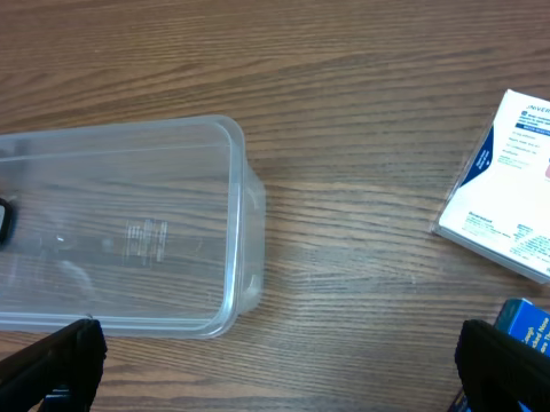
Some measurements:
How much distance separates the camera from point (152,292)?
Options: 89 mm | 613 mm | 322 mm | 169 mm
322 mm
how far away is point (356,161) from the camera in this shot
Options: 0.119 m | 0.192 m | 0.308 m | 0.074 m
0.308 m
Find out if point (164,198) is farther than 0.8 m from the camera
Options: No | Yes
No
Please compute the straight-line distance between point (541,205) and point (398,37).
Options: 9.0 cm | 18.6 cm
18.6 cm
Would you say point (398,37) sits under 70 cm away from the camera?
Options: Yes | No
Yes
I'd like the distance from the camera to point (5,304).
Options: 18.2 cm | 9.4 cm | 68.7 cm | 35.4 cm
35.4 cm
